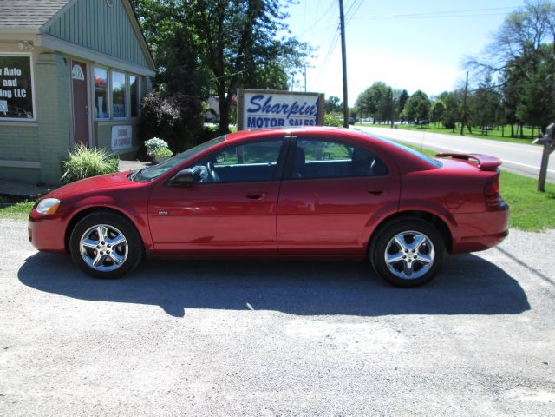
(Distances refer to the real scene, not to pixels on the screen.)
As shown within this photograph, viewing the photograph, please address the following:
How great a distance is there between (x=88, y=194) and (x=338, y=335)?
2.86 m

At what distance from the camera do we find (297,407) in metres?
2.87

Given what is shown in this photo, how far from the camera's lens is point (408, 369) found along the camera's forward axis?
131 inches

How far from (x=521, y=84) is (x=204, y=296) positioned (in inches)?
2411

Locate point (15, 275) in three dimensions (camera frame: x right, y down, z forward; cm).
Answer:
(-275, 70, 500)

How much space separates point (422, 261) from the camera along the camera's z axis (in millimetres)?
4754

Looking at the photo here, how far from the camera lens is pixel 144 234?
4.81 metres

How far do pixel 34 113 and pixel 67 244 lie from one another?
22.0 feet

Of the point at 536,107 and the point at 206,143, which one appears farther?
the point at 536,107

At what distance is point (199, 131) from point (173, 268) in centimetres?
1359

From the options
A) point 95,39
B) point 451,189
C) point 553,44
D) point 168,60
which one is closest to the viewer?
point 451,189

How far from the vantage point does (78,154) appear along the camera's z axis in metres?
10.0

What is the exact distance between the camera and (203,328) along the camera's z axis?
3896mm

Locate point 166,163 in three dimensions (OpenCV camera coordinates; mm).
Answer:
(-1234, -498, 5324)

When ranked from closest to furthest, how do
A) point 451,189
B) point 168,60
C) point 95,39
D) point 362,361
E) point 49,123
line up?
1. point 362,361
2. point 451,189
3. point 49,123
4. point 95,39
5. point 168,60

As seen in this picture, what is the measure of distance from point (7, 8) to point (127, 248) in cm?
813

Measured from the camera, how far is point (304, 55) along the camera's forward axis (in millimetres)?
31781

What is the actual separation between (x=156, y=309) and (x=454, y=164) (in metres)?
3.41

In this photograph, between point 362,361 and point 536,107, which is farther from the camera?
point 536,107

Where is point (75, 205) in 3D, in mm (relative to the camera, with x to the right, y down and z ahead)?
(-2037, -31, 4820)

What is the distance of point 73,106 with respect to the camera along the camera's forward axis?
1121 centimetres

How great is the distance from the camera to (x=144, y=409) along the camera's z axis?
2830 millimetres

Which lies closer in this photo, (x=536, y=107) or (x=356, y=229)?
(x=356, y=229)
